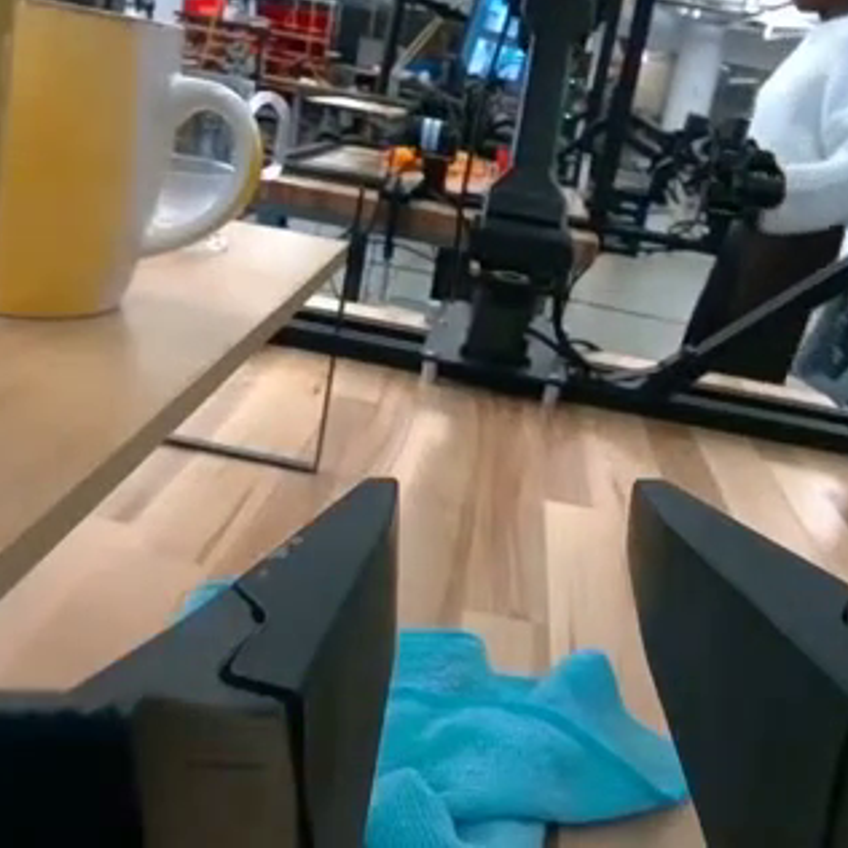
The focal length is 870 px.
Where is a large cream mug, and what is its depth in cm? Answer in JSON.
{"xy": [106, 97], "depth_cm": 26.9}
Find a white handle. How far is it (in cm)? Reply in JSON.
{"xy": [194, 95], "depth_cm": 29.7}
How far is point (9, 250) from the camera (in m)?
0.282
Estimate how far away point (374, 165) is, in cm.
224.0
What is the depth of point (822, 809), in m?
0.064
